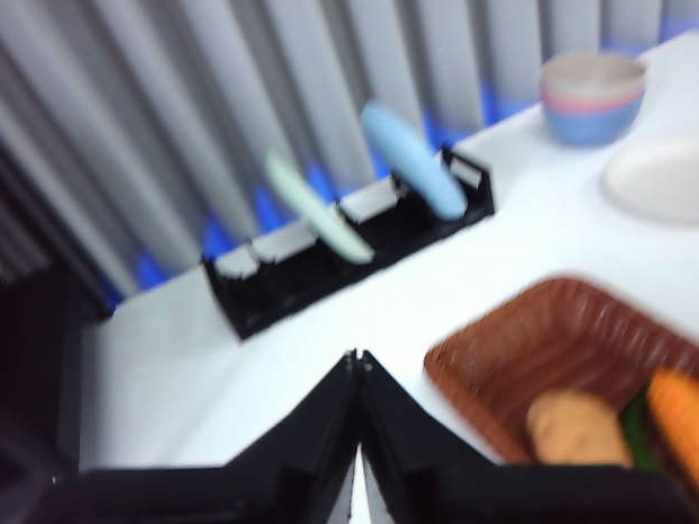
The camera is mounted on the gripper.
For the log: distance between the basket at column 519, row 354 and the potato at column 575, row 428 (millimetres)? 137 millimetres
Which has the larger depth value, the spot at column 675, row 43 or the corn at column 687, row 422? the spot at column 675, row 43
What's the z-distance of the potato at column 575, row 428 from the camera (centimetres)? 38.7 centimetres
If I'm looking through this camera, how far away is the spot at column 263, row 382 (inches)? 24.0 inches
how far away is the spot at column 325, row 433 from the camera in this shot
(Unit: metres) 0.088 metres
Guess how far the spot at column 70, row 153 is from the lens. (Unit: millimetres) 723 millimetres
